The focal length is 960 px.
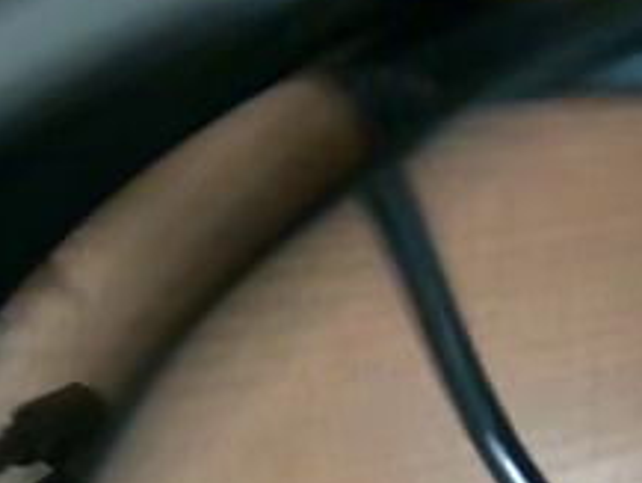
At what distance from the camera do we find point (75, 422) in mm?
184

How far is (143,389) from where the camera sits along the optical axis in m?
0.19

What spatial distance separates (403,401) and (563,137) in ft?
0.24

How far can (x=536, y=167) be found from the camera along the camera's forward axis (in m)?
0.25

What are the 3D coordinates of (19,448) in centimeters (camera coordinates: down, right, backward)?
(3.9, -5.7, -17.5)

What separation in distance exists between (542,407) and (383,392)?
57 mm

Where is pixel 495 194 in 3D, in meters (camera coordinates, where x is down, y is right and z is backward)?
(-0.010, 0.039, -0.244)

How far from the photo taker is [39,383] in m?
0.18

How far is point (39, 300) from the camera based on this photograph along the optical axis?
17.4 cm

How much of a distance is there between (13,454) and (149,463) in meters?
0.03

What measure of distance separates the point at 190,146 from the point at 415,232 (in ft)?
0.22

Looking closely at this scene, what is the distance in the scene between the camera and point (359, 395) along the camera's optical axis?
0.756 feet

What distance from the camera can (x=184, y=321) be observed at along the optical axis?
0.648 feet

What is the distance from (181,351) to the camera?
19.8 centimetres

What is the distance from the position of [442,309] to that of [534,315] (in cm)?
3.1

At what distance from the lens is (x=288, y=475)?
8.75 inches

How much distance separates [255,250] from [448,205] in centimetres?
5.3

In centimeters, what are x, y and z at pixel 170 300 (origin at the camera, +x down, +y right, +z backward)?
(1.2, -3.1, -19.4)
